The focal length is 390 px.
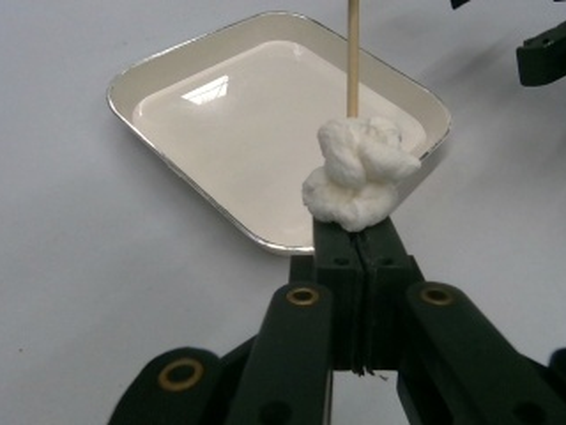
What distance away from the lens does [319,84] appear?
24.9cm

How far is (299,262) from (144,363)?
0.09m

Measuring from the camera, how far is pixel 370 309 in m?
0.08

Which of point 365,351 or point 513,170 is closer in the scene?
point 365,351

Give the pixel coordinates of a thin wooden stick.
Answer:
(354,55)

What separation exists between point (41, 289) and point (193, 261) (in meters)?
0.06

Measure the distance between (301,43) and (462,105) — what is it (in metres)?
0.12

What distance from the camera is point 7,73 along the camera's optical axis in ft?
0.75

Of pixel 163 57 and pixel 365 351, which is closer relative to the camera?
pixel 365 351

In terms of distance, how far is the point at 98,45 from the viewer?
253 millimetres

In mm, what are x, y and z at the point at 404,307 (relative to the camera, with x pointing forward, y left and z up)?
(70, -23, -18)

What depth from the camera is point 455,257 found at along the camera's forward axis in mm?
183

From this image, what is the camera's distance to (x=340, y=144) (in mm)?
94

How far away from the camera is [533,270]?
183 millimetres

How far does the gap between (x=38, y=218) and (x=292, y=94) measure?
0.497ft

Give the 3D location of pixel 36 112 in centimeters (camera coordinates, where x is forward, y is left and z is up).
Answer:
(21.4, 13.2, 5.4)

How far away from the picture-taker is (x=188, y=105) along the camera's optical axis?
22.6 centimetres

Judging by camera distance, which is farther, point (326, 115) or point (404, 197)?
point (326, 115)
